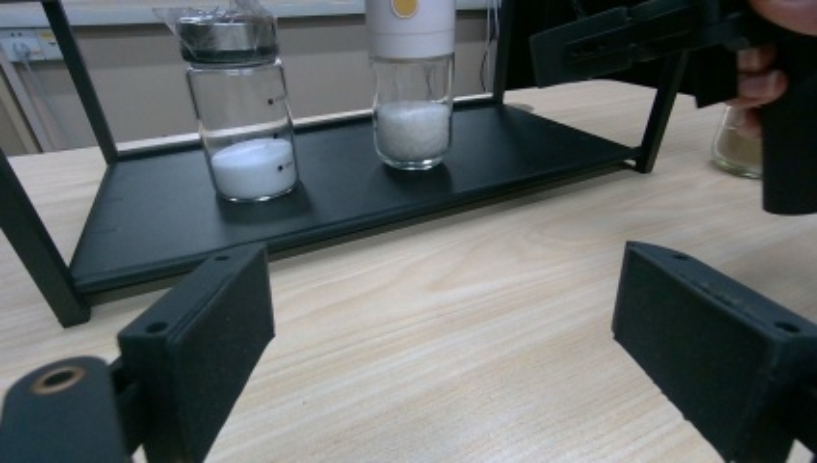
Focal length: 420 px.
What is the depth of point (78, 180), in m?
0.339
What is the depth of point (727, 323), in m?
0.065
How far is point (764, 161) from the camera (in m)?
0.196
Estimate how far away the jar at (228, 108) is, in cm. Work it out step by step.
Physical span ≈ 5.3 cm
Edge pixels: (196, 115), (285, 97)
Span in the image = sqrt((285 - 196)^2 + (115 - 97)^2) = 91 px
Distance = focal length * physical span / span in the image = 420 * 5.3 / 91 = 24.5 cm
